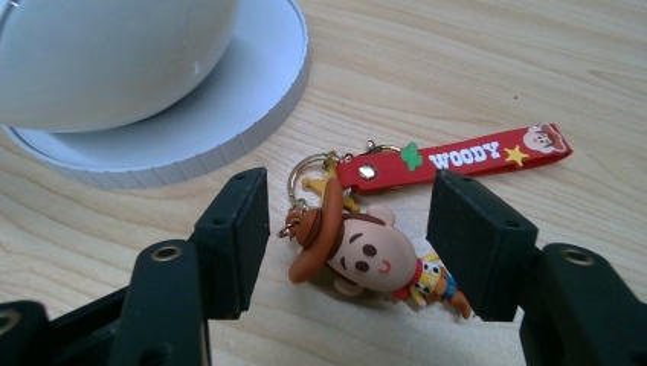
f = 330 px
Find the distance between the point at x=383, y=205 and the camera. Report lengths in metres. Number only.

0.149

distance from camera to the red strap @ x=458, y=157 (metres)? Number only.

0.150

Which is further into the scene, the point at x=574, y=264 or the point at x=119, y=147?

point at x=119, y=147

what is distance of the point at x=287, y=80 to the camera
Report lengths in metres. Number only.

0.171

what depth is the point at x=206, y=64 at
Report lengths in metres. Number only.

0.138

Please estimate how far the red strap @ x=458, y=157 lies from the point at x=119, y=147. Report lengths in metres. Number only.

0.155

